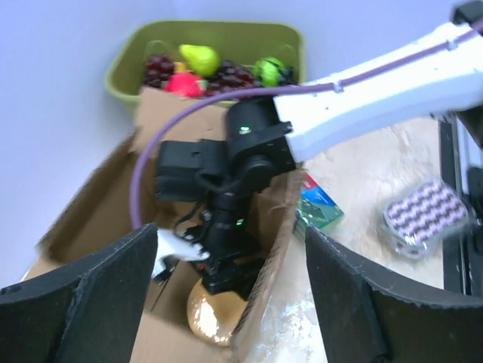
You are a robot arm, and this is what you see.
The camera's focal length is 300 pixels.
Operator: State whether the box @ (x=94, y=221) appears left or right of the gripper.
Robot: Easy: left.
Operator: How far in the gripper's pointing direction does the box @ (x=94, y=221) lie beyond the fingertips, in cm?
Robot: It's 15.0 centimeters.
